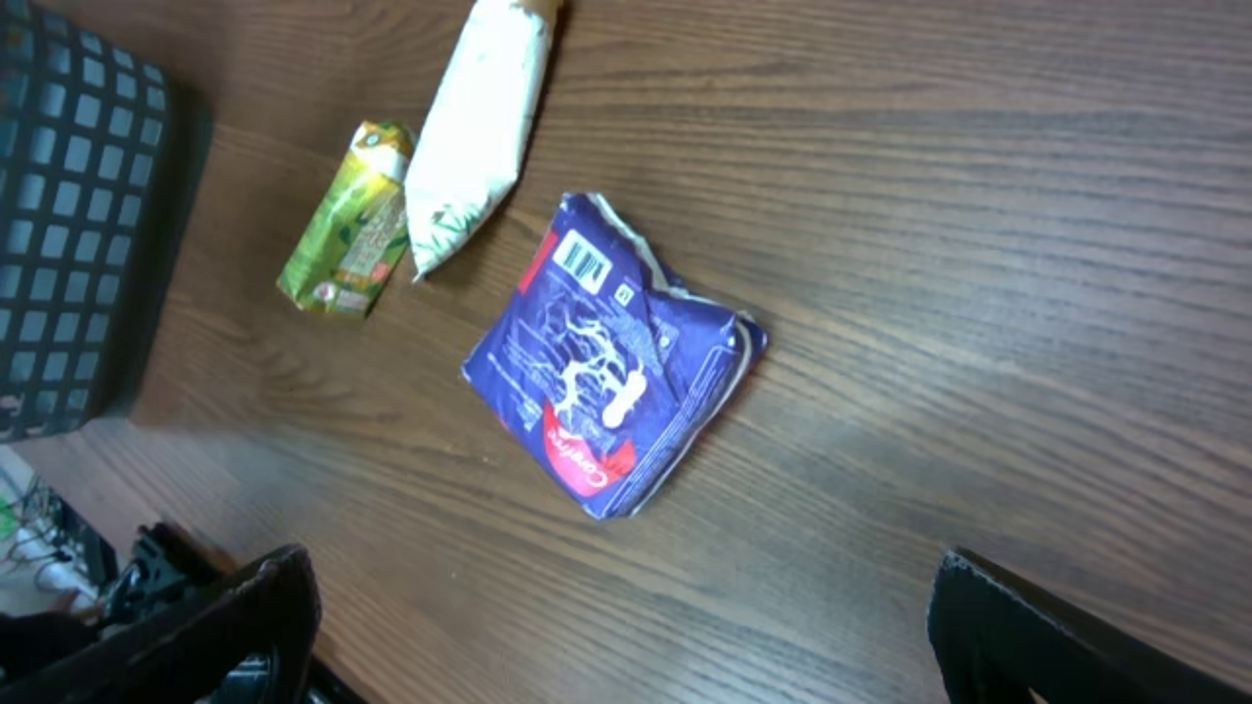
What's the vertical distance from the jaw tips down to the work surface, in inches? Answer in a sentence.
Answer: To bring its tips level with the work surface, the hand must descend 9.9 inches.
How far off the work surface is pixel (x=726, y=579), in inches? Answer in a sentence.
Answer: Measured up from the work surface, pixel (x=726, y=579) is at 0.0 inches.
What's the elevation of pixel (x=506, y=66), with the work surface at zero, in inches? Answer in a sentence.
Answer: Relative to the work surface, the height of pixel (x=506, y=66) is 1.5 inches.
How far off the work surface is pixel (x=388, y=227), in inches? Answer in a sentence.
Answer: Relative to the work surface, the height of pixel (x=388, y=227) is 1.2 inches.
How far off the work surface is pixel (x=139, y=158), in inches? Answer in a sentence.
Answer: Pixel (x=139, y=158) is 2.3 inches above the work surface.
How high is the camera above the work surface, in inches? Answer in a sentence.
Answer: The lens's height over the work surface is 13.3 inches.
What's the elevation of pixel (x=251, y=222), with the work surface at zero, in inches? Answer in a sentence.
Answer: Pixel (x=251, y=222) is 0.0 inches above the work surface.
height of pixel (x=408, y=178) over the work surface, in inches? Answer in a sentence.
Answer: Measured up from the work surface, pixel (x=408, y=178) is at 1.7 inches.
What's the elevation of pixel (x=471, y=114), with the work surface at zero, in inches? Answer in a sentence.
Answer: Relative to the work surface, the height of pixel (x=471, y=114) is 1.6 inches.
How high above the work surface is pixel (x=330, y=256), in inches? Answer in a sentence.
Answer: Pixel (x=330, y=256) is 2.0 inches above the work surface.
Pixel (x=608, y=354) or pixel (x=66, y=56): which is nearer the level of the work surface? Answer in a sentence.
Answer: Of pixel (x=608, y=354) and pixel (x=66, y=56), pixel (x=608, y=354) is lower.
